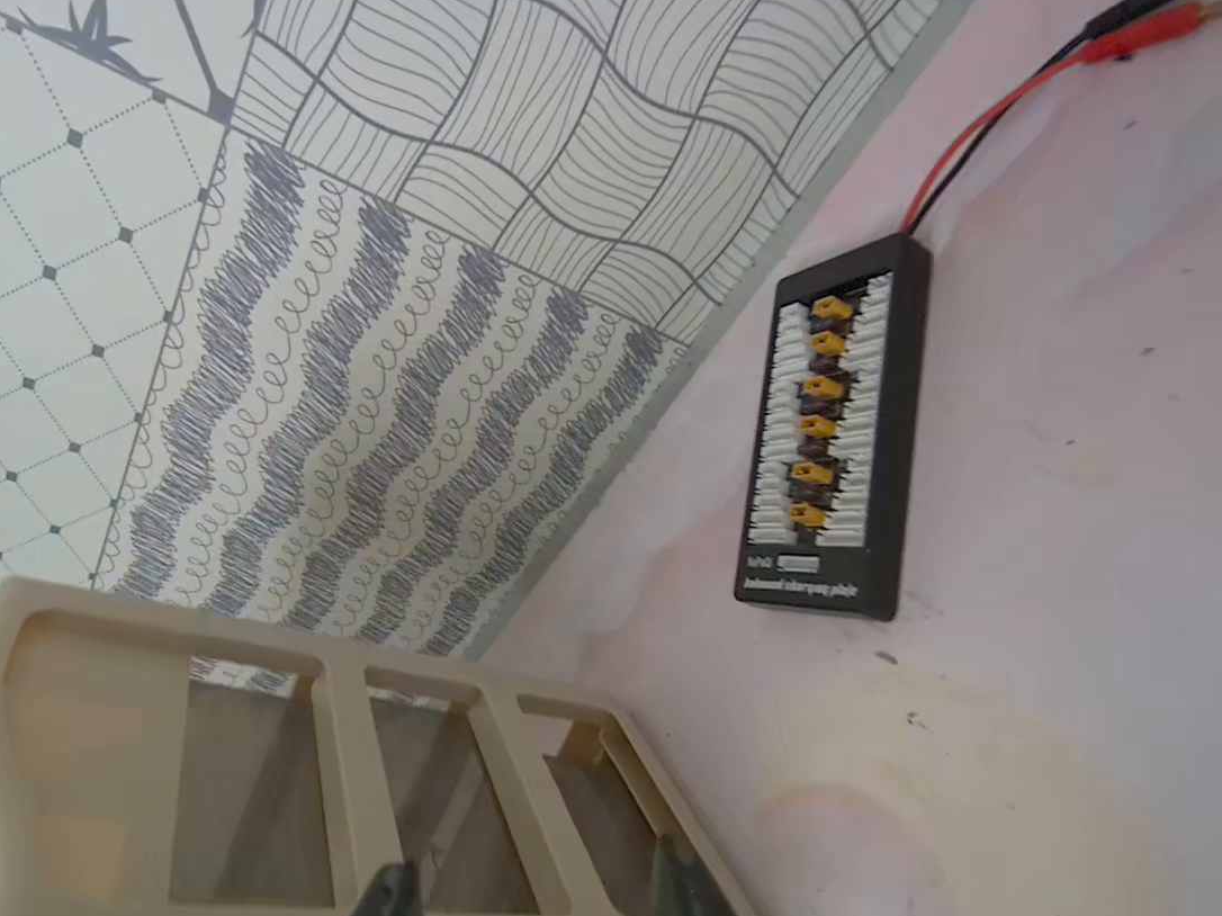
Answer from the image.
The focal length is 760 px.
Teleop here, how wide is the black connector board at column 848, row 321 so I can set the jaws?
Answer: around 6.7cm
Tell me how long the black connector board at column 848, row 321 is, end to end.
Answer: around 14.3cm
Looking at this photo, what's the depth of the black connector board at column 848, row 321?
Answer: around 31.7cm
